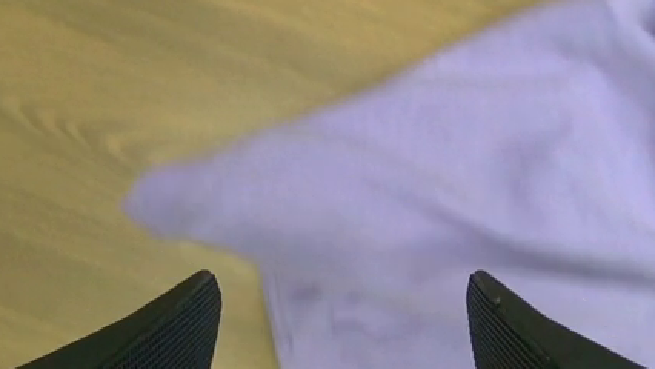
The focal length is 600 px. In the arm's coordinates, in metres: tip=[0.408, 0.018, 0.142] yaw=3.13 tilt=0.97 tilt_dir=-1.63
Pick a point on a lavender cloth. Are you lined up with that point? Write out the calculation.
Lavender cloth: pixel (632, 149)
Spot straight below the gripper: (334, 269)
Error right in the image ≈ 0.144 m
Error up in the image ≈ 0.057 m
Image right, in the arm's axes = (cos(yaw), sin(yaw)) = (cos(3.13), sin(3.13)) = (-1.000, 0.012)
Image up, in the arm's axes = (-sin(yaw), cos(yaw)) = (-0.012, -1.000)
Move = error right × image right + error up × image up = 0.144 × (-1.000, 0.012) + 0.057 × (-0.012, -1.000) = (-0.145, -0.055) m
New position = tip + move = (0.408, 0.018) + (-0.145, -0.055) = (0.263, -0.037) m
Distance to move = √((-0.145)² + (-0.055)²) = 0.155 m
Lined up (within 0.02 m)? 0.155 ≥ 0.02, so no
